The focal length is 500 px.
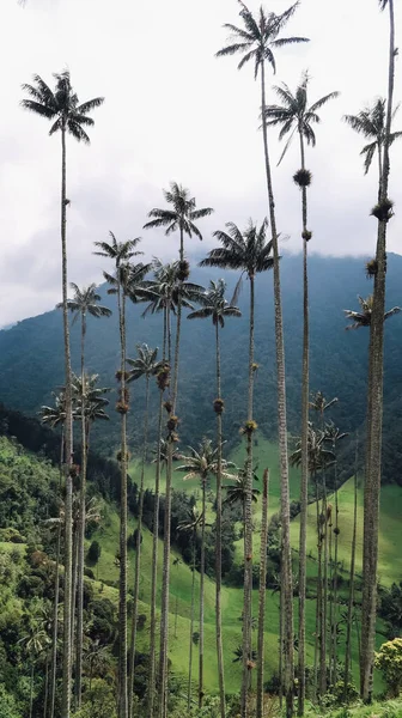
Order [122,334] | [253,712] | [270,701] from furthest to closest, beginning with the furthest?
[270,701], [253,712], [122,334]

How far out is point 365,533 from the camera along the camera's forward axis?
22500mm

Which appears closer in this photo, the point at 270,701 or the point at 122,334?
the point at 122,334

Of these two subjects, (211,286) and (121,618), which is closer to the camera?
(121,618)

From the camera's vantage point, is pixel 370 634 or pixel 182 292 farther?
pixel 182 292

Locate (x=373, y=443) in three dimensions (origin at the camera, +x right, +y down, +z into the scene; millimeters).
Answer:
(7823, 3817, 22688)

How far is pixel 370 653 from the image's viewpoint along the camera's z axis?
21.0m

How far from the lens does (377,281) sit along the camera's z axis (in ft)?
75.3

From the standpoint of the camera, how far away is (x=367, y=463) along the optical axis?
2386 cm

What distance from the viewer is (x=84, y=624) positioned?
75062 millimetres

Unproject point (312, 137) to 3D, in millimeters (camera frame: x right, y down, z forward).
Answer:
(6363, -12623, 28516)

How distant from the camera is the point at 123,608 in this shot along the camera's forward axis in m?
29.7

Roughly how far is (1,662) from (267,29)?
78.8m

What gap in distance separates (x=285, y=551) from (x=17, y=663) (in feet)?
213

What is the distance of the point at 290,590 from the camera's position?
24.3 meters

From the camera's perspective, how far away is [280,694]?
49594 millimetres

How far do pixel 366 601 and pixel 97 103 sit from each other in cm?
3008

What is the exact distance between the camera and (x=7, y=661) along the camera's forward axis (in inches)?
2820

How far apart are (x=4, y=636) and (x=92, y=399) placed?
48.8 meters

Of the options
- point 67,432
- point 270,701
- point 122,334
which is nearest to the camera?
point 67,432

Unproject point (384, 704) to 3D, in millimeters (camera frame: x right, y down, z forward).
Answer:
(6330, 11898, 17281)

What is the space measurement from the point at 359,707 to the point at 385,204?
66.9ft

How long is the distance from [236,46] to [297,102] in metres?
4.58
